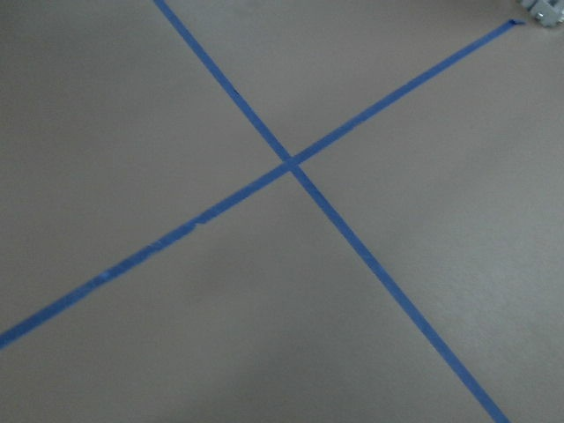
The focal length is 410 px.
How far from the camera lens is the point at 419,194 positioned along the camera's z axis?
38.5 centimetres

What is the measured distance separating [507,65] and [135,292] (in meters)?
0.460

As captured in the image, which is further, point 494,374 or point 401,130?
point 401,130

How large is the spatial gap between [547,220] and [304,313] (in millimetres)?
257

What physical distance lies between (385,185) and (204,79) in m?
0.204

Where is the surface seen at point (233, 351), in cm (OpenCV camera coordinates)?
(-3.8, 10.8, 31.2)

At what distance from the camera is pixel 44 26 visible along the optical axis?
1.313 feet

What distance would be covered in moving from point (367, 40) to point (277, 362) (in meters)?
0.349

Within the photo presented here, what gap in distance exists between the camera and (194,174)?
363 mm

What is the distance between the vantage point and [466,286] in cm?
35.7

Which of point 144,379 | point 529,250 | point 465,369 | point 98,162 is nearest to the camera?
point 144,379

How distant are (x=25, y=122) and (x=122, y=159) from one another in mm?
93

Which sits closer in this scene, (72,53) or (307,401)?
(307,401)

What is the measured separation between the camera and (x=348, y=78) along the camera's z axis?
0.426m

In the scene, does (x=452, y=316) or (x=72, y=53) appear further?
(x=72, y=53)

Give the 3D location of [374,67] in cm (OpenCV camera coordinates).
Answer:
(9.8, -15.3, 43.6)

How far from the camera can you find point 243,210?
0.356 m

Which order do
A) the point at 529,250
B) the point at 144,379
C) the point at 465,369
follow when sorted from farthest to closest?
the point at 529,250 → the point at 465,369 → the point at 144,379

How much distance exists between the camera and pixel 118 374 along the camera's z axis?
11.66 inches

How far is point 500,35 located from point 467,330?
35.1cm

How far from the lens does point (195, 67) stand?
40.6 cm

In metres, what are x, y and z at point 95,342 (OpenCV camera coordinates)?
(-0.139, 0.098, 0.302)

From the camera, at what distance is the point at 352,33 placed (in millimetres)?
450
